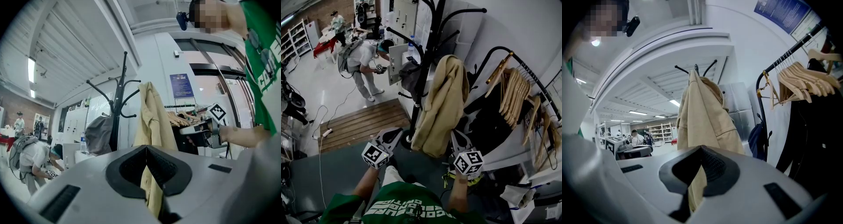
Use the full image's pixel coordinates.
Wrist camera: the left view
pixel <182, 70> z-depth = 100.5 cm
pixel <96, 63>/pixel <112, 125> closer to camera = pixel <112, 125>
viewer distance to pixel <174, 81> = 100.4 cm
